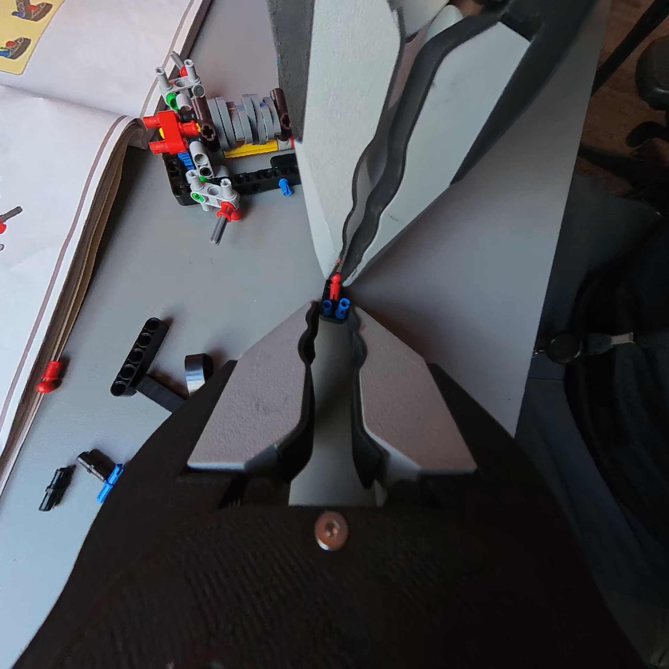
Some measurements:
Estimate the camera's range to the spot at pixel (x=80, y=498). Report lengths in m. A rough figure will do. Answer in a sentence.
The estimated depth of the spot at pixel (x=80, y=498) from the camera is 0.12 meters.

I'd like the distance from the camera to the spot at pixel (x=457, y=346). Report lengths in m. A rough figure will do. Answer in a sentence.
The distance between the lens and the spot at pixel (x=457, y=346) is 0.16 meters.

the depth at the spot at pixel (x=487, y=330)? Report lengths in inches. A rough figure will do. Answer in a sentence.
The distance between the lens and the spot at pixel (x=487, y=330) is 6 inches.

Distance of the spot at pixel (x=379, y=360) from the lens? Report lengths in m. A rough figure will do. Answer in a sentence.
The estimated depth of the spot at pixel (x=379, y=360) from the camera is 0.10 meters.

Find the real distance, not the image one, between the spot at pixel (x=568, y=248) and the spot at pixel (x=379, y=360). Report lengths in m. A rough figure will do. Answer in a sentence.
The spot at pixel (x=568, y=248) and the spot at pixel (x=379, y=360) sit about 0.33 meters from each other.

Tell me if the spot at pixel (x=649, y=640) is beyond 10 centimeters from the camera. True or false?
true

